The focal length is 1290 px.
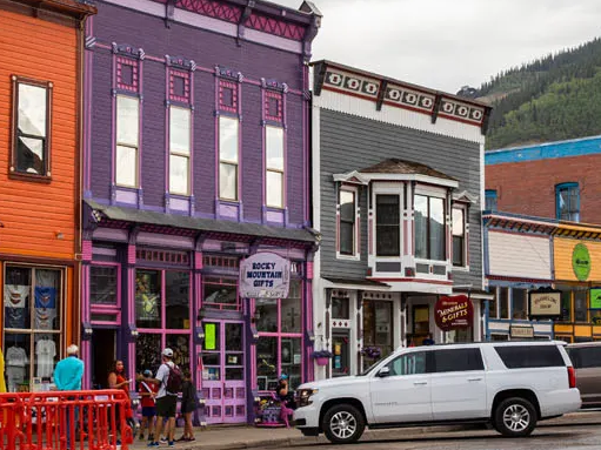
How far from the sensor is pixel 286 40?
3305cm

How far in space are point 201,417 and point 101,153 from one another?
6.40 m

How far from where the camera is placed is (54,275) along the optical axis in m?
26.9

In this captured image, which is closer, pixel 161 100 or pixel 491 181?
pixel 161 100

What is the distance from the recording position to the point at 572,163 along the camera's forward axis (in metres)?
51.3

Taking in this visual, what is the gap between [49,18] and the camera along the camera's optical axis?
89.5 ft

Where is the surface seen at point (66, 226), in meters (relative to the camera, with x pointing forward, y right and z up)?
(26.96, -4.83, -0.02)

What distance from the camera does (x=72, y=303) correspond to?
88.0 ft

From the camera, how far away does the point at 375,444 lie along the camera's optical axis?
78.7 ft

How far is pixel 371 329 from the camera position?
34958 mm

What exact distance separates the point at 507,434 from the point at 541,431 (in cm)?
196

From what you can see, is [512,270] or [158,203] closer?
[158,203]

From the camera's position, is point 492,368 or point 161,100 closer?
point 492,368

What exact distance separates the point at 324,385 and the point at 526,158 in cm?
2936

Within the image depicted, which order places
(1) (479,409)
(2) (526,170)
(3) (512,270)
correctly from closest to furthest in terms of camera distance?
(1) (479,409) < (3) (512,270) < (2) (526,170)

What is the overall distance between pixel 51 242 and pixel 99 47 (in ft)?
15.2

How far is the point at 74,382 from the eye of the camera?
22198 millimetres

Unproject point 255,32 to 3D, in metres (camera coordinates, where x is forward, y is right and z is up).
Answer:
(32.20, -1.11, 4.80)

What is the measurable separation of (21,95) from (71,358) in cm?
671

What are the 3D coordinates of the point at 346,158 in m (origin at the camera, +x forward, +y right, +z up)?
(34.46, 1.23, 1.79)

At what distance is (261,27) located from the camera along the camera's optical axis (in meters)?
32.4

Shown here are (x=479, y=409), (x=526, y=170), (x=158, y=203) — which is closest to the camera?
(x=479, y=409)

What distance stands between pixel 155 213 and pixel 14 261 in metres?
4.03
